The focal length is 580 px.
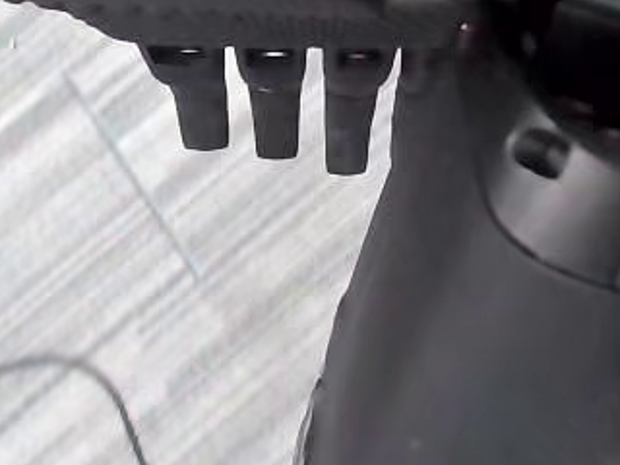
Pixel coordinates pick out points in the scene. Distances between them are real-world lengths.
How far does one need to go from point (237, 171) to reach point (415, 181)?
0.594 m

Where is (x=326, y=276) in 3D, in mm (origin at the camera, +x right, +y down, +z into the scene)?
(18, 45, 624)

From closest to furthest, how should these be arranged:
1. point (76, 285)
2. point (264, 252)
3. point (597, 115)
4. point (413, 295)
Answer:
point (597, 115)
point (413, 295)
point (264, 252)
point (76, 285)

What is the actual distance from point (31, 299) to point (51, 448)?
0.545 ft

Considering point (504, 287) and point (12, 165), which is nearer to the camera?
point (504, 287)

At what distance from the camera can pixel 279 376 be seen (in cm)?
62.7

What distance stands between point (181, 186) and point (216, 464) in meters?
0.297

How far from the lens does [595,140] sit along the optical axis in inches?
2.49

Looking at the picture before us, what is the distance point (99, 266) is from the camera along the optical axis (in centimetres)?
70.2

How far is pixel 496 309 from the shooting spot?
0.078 meters

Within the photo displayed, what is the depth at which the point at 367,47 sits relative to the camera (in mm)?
83

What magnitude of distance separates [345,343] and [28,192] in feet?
2.394

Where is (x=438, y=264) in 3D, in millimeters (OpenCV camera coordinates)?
(18, 4, 82)

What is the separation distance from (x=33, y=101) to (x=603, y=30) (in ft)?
2.661

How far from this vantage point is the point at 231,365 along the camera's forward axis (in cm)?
64.3

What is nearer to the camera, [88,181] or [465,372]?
[465,372]

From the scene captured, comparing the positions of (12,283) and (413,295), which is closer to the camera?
(413,295)

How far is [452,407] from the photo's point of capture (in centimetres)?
9.0

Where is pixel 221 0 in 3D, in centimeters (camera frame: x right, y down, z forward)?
(-1.0, -2.6, 6.4)

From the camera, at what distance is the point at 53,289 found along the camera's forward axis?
71.6 centimetres

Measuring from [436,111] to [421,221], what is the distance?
16 millimetres

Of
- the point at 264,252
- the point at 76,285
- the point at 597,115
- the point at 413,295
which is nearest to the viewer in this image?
the point at 597,115

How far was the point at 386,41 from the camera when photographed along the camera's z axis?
7.8 centimetres
